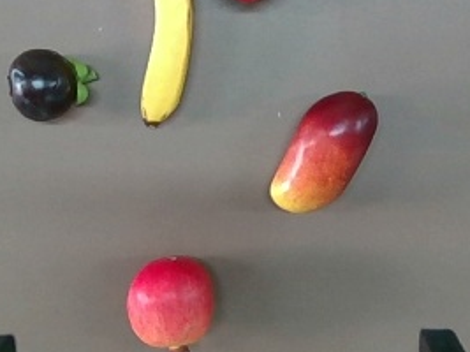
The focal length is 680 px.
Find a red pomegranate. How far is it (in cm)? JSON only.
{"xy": [169, 303], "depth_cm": 57.8}
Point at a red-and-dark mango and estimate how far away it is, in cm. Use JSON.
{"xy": [324, 154], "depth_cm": 58.0}
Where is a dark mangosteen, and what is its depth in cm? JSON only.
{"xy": [46, 87], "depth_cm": 57.4}
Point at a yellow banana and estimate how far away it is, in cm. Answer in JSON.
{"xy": [159, 11], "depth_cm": 59.1}
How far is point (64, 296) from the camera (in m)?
0.643
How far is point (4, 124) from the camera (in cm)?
62.7
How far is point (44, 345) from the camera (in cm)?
64.7
